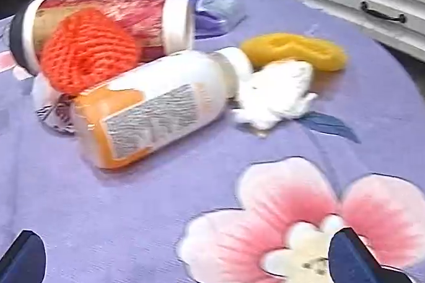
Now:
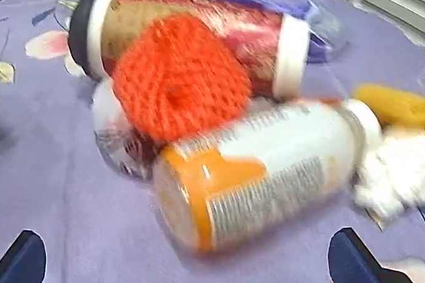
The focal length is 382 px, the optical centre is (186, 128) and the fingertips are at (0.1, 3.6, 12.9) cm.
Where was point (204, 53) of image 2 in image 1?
[101, 31]
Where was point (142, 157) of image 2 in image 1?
[68, 116]
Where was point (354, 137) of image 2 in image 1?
[222, 70]
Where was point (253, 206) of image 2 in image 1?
[139, 124]
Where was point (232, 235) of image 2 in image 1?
[130, 150]
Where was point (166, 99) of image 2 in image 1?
[76, 67]
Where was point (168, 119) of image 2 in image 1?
[78, 79]
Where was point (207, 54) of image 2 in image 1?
[103, 31]
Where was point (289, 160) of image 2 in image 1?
[164, 88]
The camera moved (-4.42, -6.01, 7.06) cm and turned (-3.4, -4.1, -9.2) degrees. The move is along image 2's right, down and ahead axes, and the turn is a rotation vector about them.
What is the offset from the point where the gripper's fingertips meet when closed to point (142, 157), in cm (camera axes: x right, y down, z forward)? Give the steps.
Same point in image 1: (68, 116)
Lens distortion: small
With the camera's turn undone = (68, 116) rotated by (3.4, 4.1, 9.2) degrees = (102, 77)
Disparity in y = 77 − 157 = -80 px
Pixels from centre = 77 − 128 = -51 px
Depth = (focal length × move down − pixels from centre × move ahead) / disparity = (382 × (-6.01) − (-51) × 7.06) / (-80) = (-2295.82 − (-360.06)) / (-80) = -1935.76 / (-80) = 24.2 cm
Right of the camera = (x − centre x) × depth / focal length = (142 − 186) × 24.2 / 382 = -2.8 cm
Down from the camera = (y − centre y) × depth / focal length = (157 − 128) × 24.2 / 382 = 1.8 cm
Offset = (right, down, depth) − fingertips = (-2.8, 1.8, 24.2) − (0.1, 3.6, 12.9) = (-2.9, -1.8, 11.3) cm
Between the fingers? no
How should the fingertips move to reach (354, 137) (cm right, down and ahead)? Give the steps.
Same point in image 1: (222, 70)
Lens distortion: too large to triangulate
Depth ≈ 21.2 cm
Right of the camera ≈ 10.0 cm
Down from the camera ≈ 0.5 cm
Offset = (right, down, depth) − fingertips = (10.0, 0.5, 21.2) − (0.1, 3.6, 12.9) = (9.9, -3.1, 8.3) cm
Between the fingers? no
